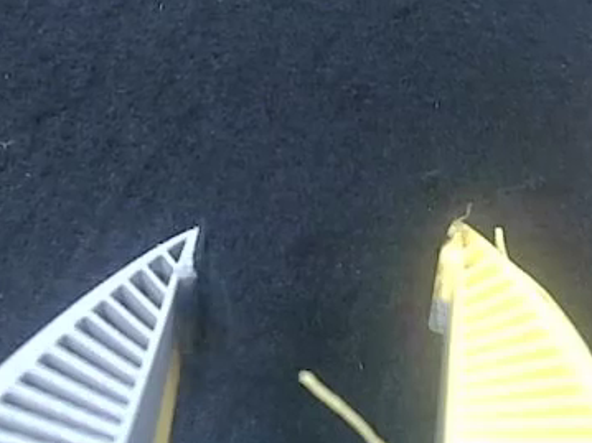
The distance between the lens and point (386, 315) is 16.6 cm.
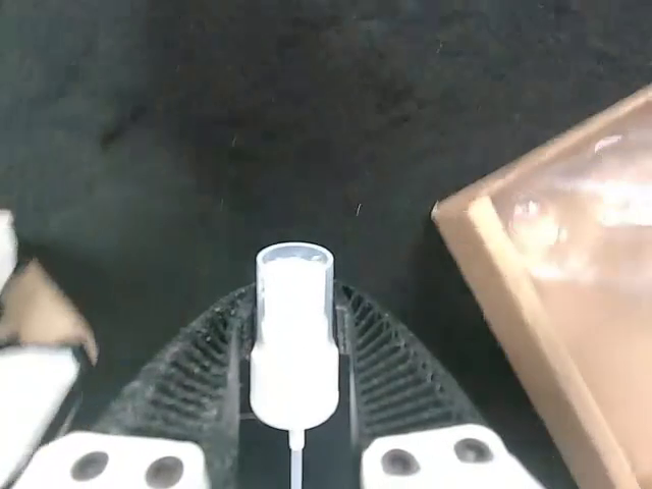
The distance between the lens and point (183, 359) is 10.1 cm.
